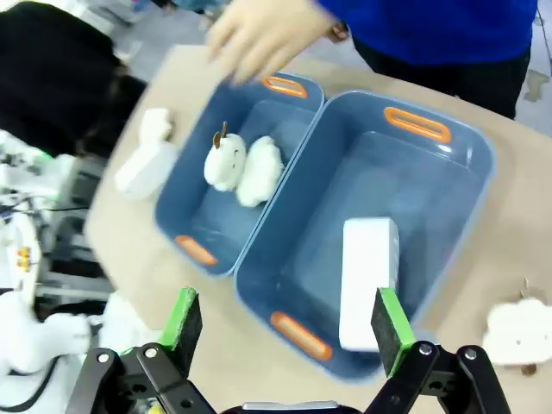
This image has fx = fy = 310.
need distance the point at 375,187 to the point at 512,360
Measure in cm. Return JSON. Answer: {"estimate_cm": 26.6}
For the point at 375,187 and the point at 512,360, whose distance to the camera is larger? Return JSON. Answer: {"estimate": "point at 375,187"}
Given the point at 476,78 and the point at 162,163, return the one closer to the camera. Return JSON. Answer: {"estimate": "point at 476,78"}
For this photo, is the point at 209,341 or the point at 72,347 closer to the camera? Return JSON. Answer: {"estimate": "point at 209,341"}
